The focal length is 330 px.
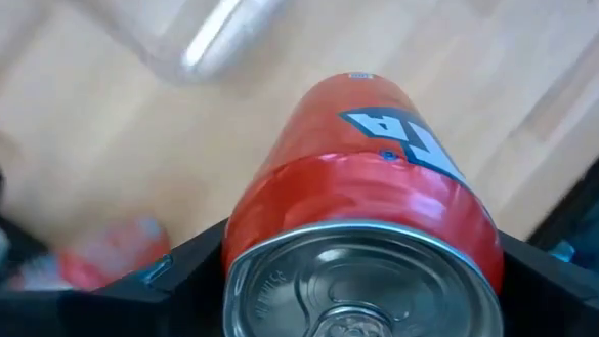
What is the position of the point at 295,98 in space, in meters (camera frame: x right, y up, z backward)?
(-0.004, 0.061, -0.292)

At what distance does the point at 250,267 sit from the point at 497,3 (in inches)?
13.28

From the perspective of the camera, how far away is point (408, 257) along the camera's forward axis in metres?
0.07

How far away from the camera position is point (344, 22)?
0.29 meters

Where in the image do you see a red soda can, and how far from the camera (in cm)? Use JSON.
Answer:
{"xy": [353, 159], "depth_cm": 7.0}

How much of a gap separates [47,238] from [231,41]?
0.777 ft

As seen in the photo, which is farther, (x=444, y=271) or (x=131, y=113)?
(x=131, y=113)

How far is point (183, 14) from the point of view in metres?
0.28

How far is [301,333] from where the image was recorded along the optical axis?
0.247ft

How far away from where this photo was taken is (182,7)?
275mm

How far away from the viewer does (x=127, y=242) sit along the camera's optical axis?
0.26 metres

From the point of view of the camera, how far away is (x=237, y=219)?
7.6cm

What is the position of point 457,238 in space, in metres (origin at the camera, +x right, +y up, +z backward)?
(0.030, -0.013, -0.063)

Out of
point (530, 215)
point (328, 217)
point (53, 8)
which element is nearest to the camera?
point (328, 217)

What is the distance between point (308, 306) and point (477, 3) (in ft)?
1.06

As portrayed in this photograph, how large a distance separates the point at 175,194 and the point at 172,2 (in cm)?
16.1

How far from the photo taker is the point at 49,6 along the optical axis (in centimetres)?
26.9
